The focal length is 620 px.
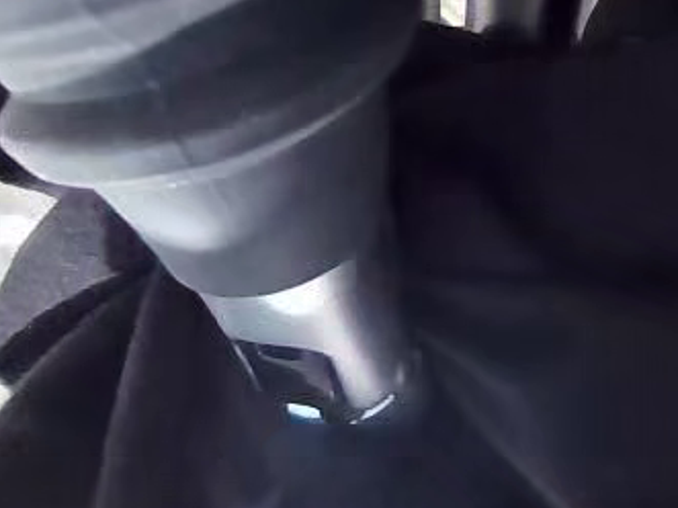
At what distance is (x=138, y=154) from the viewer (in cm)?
5.2

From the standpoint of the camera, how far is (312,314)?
0.070 metres

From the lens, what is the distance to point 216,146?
0.052m

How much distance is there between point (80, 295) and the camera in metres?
0.102

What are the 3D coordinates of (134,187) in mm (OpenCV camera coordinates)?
(-18, -6, 56)

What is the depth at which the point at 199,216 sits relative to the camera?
2.32 inches

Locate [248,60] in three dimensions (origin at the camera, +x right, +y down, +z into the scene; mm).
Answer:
(-7, -16, 49)

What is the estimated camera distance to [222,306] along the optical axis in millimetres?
71

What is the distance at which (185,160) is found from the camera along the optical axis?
53 mm

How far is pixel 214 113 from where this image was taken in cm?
5.0

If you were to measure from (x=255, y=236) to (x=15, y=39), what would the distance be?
25 mm

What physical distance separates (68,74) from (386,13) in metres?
0.026

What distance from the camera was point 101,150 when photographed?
0.053 metres

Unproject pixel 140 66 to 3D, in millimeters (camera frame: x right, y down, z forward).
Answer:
(-15, -15, 49)
